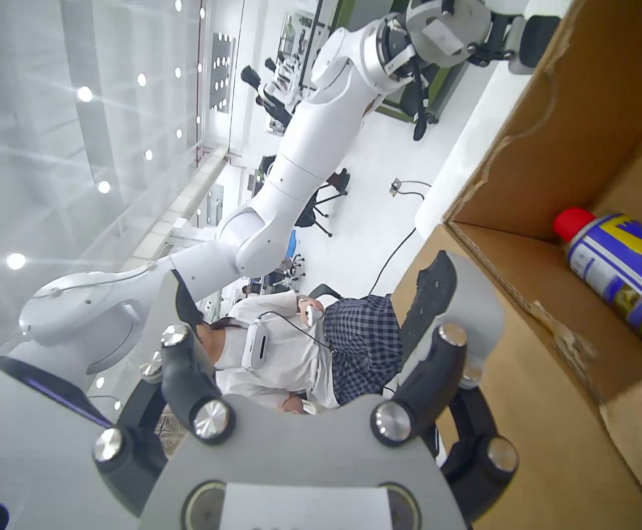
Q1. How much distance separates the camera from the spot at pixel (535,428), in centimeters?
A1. 12.3 cm

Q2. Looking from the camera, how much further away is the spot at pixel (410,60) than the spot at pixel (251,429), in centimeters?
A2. 17.9 cm

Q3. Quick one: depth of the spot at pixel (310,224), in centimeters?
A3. 297.2 cm

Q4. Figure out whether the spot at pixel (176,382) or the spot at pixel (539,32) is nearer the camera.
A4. the spot at pixel (176,382)

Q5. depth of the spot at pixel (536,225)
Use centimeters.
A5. 22.8 cm

